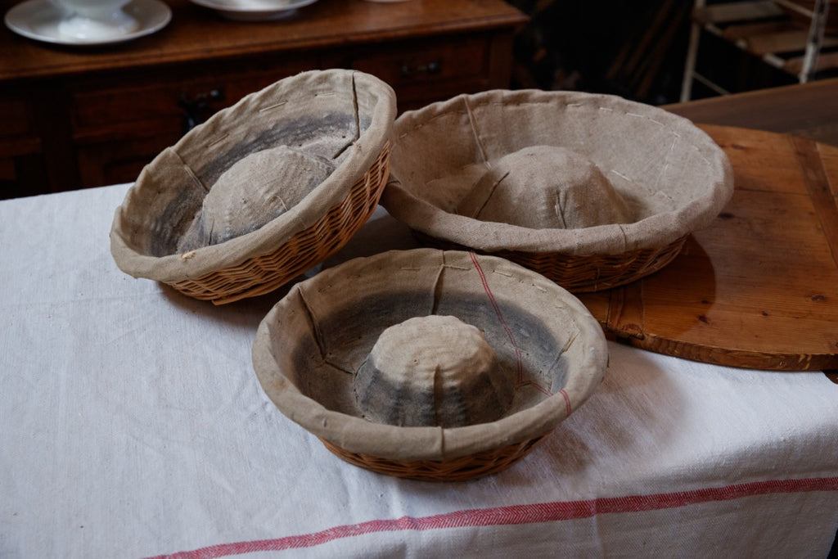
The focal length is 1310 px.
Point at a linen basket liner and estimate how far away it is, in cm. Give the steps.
Position in the image: (407, 290)
Opposite edges: (253, 349), (605, 344)
Size in pixels = sqrt((605 - 253)^2 + (349 - 344)^2) = 352 px
True size: about 32.0 cm
Depth = focal length * true size / size in pixels = 1310 * 32.0 / 352 = 119.1 cm
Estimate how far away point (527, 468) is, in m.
1.124
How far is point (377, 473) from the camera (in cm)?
111.3
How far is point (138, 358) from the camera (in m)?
1.240
